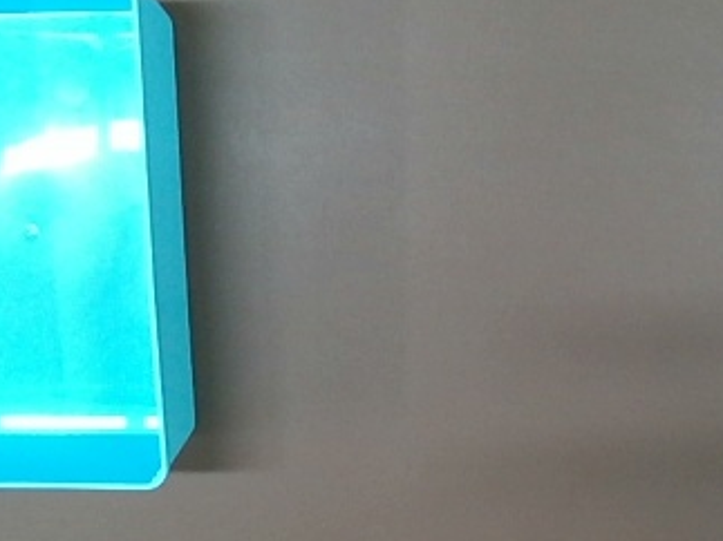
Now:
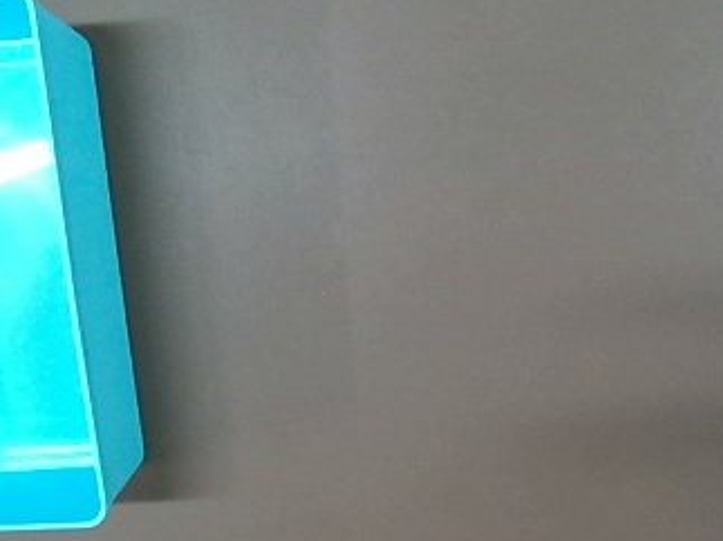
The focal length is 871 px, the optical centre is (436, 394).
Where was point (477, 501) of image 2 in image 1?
[519, 489]
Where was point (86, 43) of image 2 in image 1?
[169, 19]
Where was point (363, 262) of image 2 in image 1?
[424, 249]
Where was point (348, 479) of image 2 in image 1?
[394, 460]
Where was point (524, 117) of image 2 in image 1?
[590, 117]
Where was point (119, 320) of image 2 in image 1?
[183, 292]
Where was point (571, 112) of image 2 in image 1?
[636, 116]
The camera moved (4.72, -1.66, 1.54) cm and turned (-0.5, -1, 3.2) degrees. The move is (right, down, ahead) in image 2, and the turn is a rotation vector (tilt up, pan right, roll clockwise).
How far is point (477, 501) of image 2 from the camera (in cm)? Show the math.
Match in image 1: (519, 489)
Lens distortion: small
With the camera's turn undone = (519, 489) rotated by (0.5, 1, -3.2) degrees = (539, 476)
Parallax in x = 539 - 477 = 62 px
Pixels from centre = 539 - 436 = 103 px
Depth = (focal length · move right - pixels from centre · move ahead) / parallax = (871 · 4.72 - 103 · 1.54) / 62 = (4111.12 - 158.62) / 62 = 3952.5 / 62 = 63.8 cm
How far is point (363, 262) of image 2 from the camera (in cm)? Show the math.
Match in image 1: (424, 249)
Lens distortion: small
With the camera's turn undone = (424, 249) rotated by (0.5, 1, -3.2) degrees = (431, 242)
Parallax in x = 431 - 363 = 68 px
Pixels from centre = 431 - 436 = -5 px
Depth = (focal length · move right - pixels from centre · move ahead) / parallax = (871 · 4.72 - (-5) · 1.54) / 68 = (4111.12 - (-7.7)) / 68 = 4118.82 / 68 = 60.6 cm
